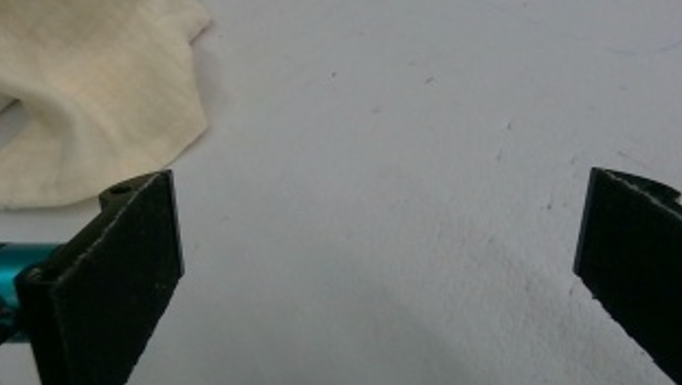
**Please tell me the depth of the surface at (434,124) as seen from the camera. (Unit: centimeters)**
Around 20.0 centimeters.

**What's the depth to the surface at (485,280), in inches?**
Around 6.1 inches.

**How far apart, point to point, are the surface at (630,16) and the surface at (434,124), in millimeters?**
Around 137 millimeters.

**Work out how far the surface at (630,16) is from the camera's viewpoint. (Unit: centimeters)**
Around 24.9 centimeters.

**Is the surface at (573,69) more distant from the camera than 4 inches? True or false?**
True.

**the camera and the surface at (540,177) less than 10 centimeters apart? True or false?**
False.

